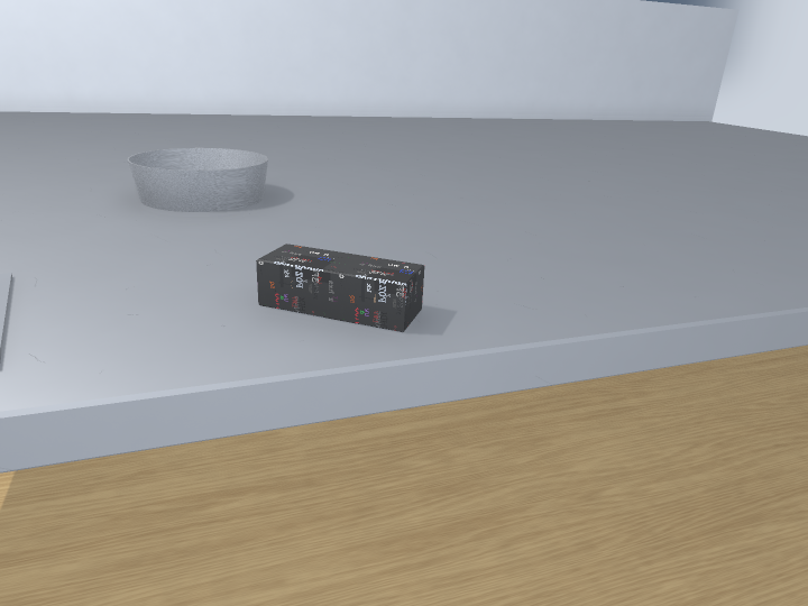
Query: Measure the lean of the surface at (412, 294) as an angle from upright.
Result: approx. 0 degrees
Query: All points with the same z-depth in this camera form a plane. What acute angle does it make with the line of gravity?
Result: approx. 23 degrees
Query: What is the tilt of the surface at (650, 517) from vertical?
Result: approx. 90 degrees
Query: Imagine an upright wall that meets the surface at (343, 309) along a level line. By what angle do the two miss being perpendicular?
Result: approx. 90 degrees
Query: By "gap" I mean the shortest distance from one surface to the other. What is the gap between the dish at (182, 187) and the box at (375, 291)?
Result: approx. 197 millimetres
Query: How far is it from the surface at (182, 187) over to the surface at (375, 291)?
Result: approx. 288 millimetres
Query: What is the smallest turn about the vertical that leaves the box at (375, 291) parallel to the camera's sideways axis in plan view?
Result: approx. 18 degrees
